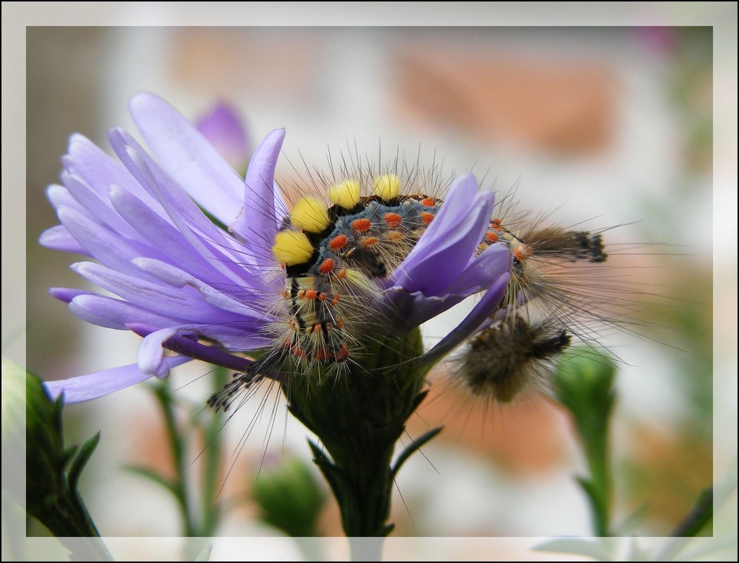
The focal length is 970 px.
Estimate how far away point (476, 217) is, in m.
0.053
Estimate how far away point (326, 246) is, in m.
0.060
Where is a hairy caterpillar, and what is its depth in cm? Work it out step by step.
Position in the image: (377, 247)
Endpoints: (282, 273), (592, 300)
Span in the image = sqrt((592 - 282)**2 + (300 - 273)**2) = 311 px
Physical span ~ 2.0 cm
Distance from the camera = focal length * physical span / span in the image = 970 * 2.0 / 311 = 6.2 cm
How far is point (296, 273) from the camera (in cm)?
6.0
